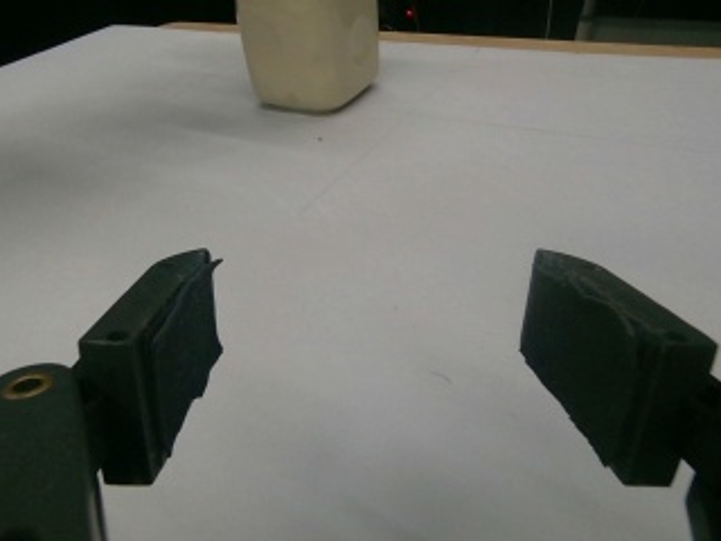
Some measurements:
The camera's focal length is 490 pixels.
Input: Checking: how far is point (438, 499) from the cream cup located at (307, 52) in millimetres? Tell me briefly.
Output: Somewhere around 276mm.
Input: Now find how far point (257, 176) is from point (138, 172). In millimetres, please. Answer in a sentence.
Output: It comes to 83mm.
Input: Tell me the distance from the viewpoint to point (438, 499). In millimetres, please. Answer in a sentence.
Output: It's 140mm away.
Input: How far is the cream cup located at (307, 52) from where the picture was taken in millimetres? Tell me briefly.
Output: 315mm.
